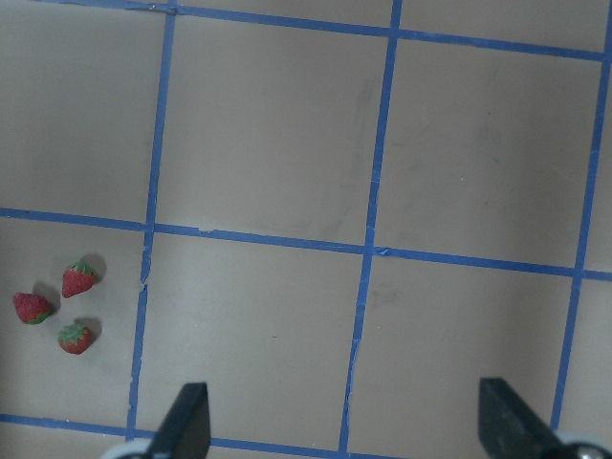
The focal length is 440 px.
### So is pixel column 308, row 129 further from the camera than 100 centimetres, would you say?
nope

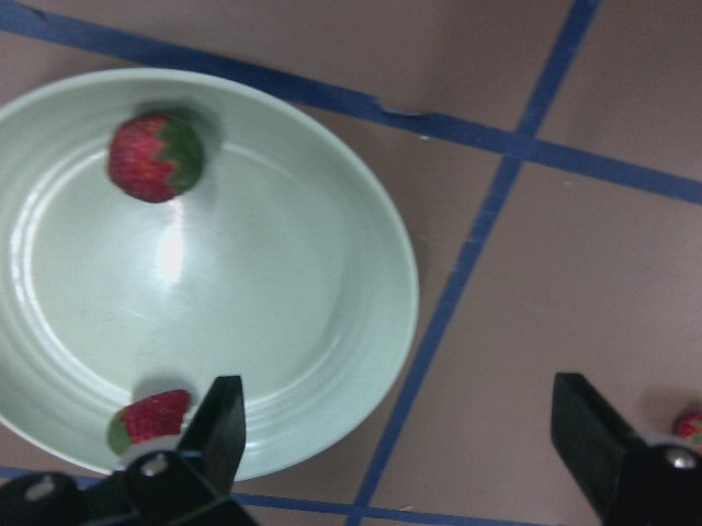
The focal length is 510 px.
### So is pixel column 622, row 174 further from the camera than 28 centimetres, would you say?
nope

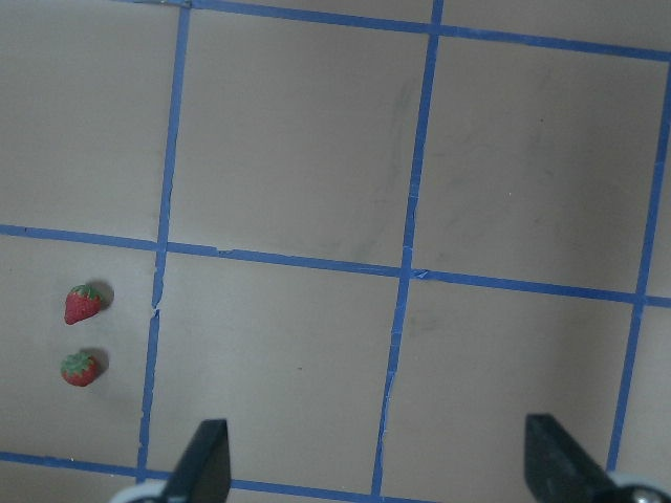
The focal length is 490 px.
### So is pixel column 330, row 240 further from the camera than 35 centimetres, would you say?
yep

